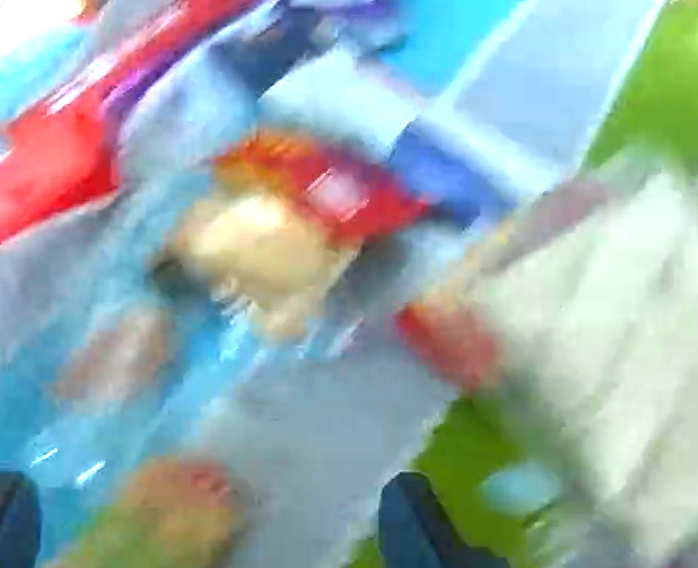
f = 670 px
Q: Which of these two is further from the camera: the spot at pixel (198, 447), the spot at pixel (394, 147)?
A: the spot at pixel (394, 147)
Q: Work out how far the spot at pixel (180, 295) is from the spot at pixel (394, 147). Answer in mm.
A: 87 millimeters
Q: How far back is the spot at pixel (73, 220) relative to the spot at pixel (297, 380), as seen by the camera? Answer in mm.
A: 43 millimeters
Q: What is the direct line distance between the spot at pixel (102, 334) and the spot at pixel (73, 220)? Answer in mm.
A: 52 millimeters
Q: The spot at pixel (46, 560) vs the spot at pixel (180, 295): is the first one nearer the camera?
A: yep
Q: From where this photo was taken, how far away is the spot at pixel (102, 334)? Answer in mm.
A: 212 millimeters
